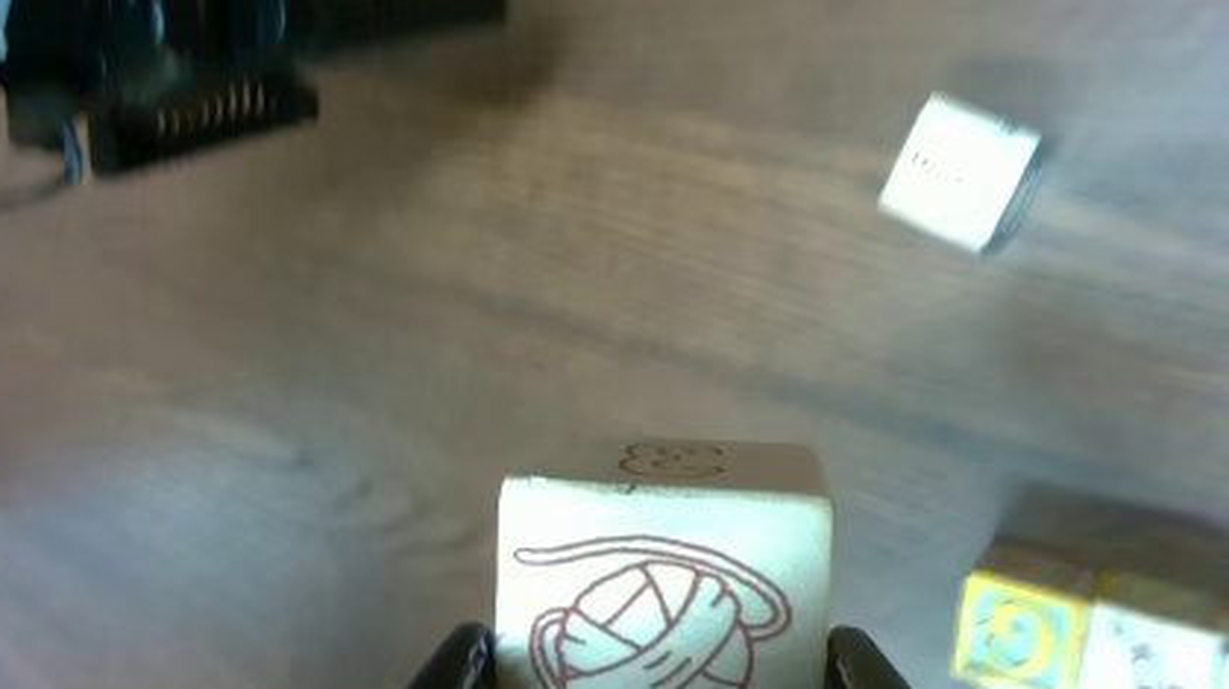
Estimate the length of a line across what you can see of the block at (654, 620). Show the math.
Real size ≈ 3.0 cm
Endpoints: (496, 615), (827, 627)
Size in the image = √((827 − 496)² + (627 − 615)²) = 331 px
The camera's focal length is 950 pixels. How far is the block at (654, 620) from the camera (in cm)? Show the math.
Depth = focal length × real size / size in the image = 950 × 3.0 / 331 = 8.6 cm
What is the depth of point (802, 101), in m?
0.291
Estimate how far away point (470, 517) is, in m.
0.371
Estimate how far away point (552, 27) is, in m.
0.335
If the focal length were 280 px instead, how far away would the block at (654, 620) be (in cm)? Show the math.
Depth = focal length × real size / size in the image = 280 × 3.0 / 331 = 2.5 cm
